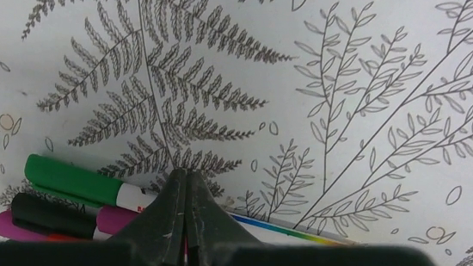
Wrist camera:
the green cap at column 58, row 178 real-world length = 1.6 inches.
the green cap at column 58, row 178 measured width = 0.6 inches.
